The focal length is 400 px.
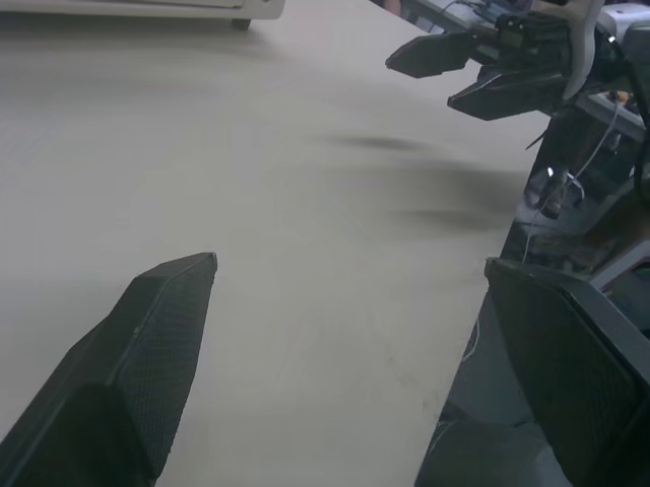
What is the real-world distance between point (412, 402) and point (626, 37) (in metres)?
0.276

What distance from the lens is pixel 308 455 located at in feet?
0.375

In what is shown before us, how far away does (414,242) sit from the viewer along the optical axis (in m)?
0.209

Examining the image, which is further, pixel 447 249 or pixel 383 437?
pixel 447 249

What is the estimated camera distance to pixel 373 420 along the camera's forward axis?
5.22 inches

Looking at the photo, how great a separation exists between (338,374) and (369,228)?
8.6 centimetres

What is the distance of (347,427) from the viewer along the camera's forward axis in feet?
0.418

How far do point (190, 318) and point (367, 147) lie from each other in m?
0.207

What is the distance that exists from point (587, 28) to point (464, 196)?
12.4 cm

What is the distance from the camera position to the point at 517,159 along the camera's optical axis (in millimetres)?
334

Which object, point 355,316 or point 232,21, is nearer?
point 355,316

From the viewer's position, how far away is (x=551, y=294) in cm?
7.4

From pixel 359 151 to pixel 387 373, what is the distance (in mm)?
155

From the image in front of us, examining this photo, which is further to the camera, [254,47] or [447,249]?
[254,47]

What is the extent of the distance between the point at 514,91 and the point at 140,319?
0.863 feet

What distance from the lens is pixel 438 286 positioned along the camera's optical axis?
0.190 m

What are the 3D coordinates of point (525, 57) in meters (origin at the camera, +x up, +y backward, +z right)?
(0.120, -0.253, 0.129)

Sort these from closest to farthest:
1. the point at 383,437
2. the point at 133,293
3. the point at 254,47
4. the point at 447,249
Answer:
the point at 133,293
the point at 383,437
the point at 447,249
the point at 254,47

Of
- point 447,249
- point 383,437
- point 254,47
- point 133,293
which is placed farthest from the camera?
point 254,47

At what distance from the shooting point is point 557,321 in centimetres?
7.1

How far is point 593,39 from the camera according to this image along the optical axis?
24.7cm

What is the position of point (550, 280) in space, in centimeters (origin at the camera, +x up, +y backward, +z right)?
(-0.7, -7.7, 4.4)

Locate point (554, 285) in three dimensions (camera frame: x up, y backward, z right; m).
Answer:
(-0.008, -0.075, 0.043)
